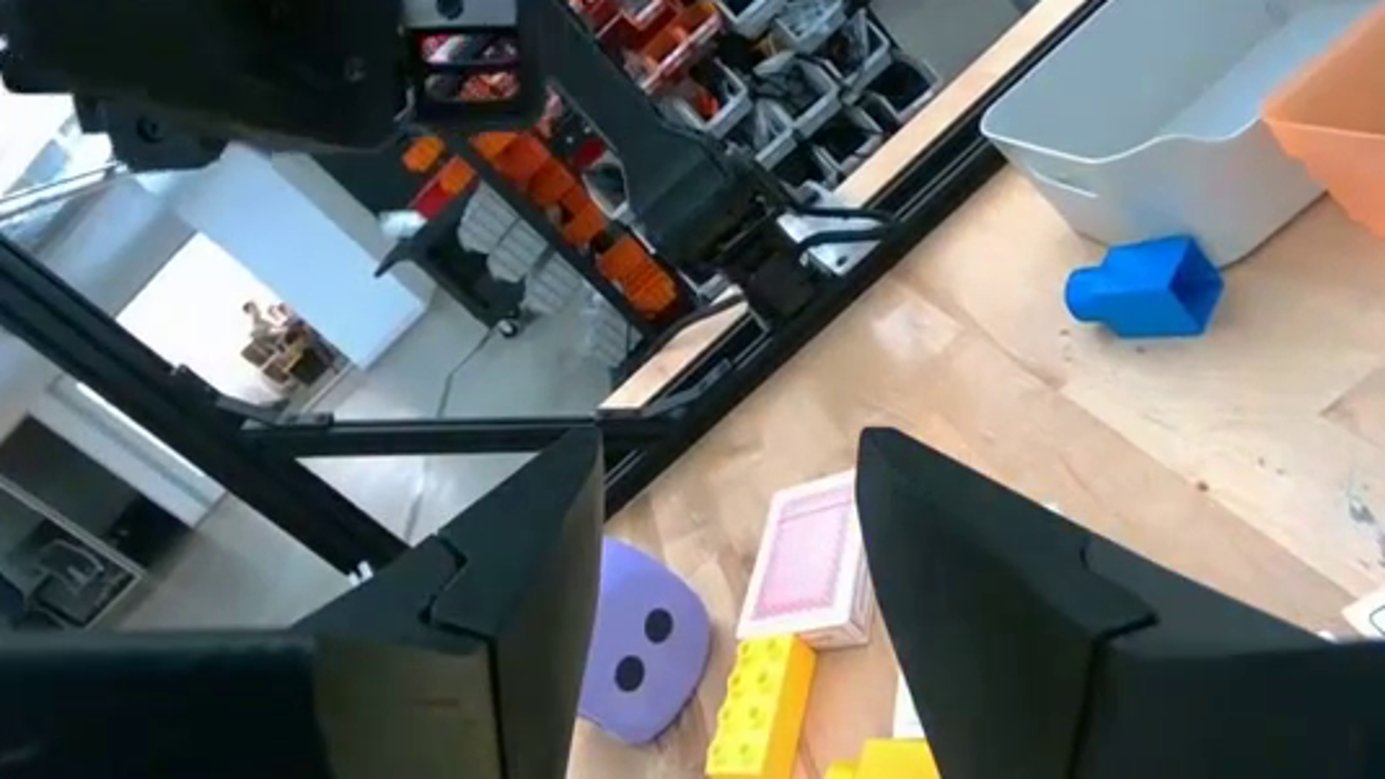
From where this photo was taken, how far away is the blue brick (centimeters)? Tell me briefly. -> The camera is 36.2 centimeters from the blue brick.
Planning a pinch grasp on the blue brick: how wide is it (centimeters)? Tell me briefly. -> My estimate is 4.3 centimeters.
